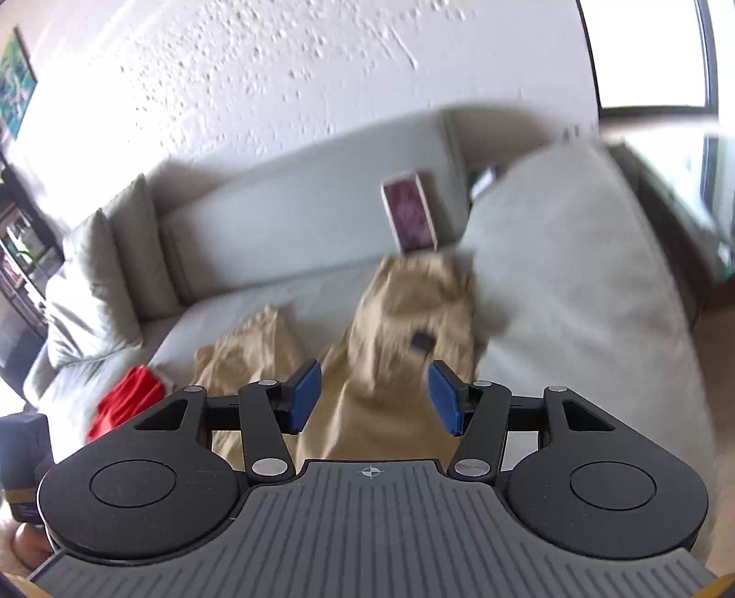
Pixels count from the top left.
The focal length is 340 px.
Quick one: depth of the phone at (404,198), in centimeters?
67.3 centimeters
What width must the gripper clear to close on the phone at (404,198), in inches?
3.3 inches
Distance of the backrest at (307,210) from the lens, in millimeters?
772 millimeters
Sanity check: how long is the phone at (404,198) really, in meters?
0.158 meters
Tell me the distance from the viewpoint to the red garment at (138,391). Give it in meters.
0.612 meters
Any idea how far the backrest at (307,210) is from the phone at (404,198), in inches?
9.4 inches
